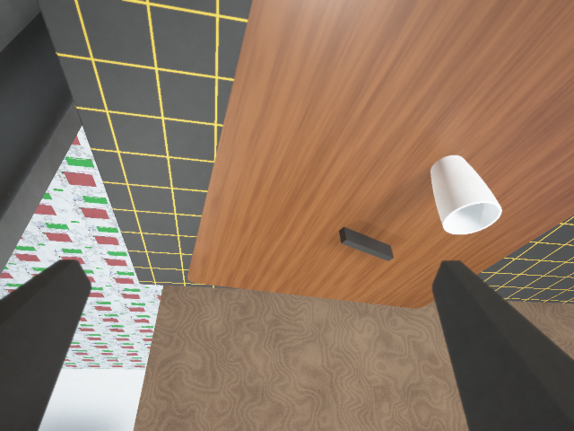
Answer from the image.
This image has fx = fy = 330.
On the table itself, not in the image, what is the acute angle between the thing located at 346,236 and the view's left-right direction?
Around 34 degrees.
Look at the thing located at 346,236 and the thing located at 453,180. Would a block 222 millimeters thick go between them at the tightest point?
No.
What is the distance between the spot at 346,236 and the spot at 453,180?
Around 132 millimeters.
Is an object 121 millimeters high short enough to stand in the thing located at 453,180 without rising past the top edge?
No.
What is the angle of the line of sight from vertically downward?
Around 52 degrees.
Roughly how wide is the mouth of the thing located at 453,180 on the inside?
Around 42 millimeters.
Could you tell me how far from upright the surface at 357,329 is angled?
Around 0 degrees.
